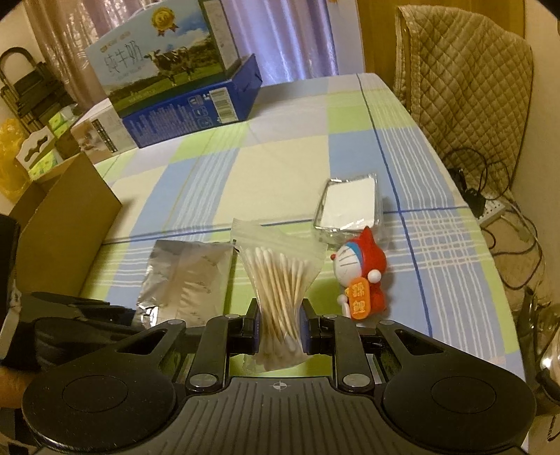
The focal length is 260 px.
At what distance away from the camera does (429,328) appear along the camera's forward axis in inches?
7.31

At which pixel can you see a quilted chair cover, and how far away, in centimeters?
(466, 81), 41.4 centimeters

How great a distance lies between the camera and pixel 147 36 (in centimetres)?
31.4

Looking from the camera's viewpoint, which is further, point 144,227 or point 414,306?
point 144,227

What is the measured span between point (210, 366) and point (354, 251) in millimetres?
163

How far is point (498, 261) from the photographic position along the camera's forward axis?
0.487 meters

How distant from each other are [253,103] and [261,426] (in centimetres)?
58.5

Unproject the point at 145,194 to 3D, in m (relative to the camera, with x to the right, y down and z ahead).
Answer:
(-0.230, -0.081, 0.402)

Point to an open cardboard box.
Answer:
(67, 224)

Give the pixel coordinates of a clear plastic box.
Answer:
(350, 207)

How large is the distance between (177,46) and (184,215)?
31.3 centimetres

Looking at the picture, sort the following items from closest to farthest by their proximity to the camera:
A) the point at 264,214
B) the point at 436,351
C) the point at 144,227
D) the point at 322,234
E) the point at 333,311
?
the point at 436,351 < the point at 333,311 < the point at 322,234 < the point at 264,214 < the point at 144,227

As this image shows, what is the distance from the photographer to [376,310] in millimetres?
184

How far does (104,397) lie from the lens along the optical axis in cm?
4.2

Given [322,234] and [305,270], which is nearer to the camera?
[305,270]

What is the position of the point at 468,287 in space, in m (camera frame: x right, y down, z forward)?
(0.176, 0.042, 0.195)

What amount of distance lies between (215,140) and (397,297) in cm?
40.2

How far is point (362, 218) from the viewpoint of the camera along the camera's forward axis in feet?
0.751

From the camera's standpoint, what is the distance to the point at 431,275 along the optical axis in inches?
8.41

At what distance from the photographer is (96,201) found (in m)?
0.339
